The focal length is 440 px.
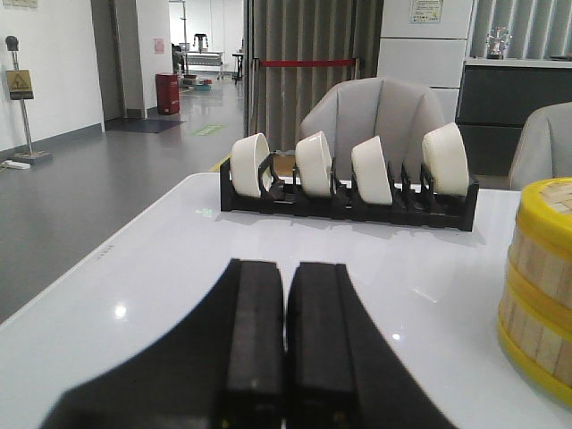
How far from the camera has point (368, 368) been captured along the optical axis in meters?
0.08

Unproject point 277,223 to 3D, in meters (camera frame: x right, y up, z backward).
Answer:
(-0.015, -0.047, -0.699)

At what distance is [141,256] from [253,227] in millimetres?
174

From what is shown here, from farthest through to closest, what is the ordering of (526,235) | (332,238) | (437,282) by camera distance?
1. (332,238)
2. (437,282)
3. (526,235)

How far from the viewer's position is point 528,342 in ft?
1.26

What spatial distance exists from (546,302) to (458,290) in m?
0.16

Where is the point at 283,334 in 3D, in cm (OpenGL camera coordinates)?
(-0.1, -2.9, -9.0)

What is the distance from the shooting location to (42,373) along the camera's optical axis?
0.38 metres

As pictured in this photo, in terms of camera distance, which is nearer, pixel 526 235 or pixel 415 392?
pixel 415 392

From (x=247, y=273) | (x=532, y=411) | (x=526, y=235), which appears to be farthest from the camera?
(x=526, y=235)

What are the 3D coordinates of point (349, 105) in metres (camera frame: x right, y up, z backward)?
(0.224, 0.322, -1.575)

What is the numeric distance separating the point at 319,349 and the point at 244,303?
0.067ft

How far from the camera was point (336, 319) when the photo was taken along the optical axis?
9.2 cm

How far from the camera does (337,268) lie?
0.369 ft

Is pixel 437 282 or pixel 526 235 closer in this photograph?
pixel 526 235

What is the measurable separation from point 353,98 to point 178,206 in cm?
98.8

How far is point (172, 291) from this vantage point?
19.74 inches

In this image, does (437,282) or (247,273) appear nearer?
(247,273)

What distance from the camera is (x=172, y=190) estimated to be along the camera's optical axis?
83.9 cm

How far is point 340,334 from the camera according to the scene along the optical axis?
0.09 meters

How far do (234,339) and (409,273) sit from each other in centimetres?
50.2

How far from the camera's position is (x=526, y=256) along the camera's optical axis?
15.23 inches
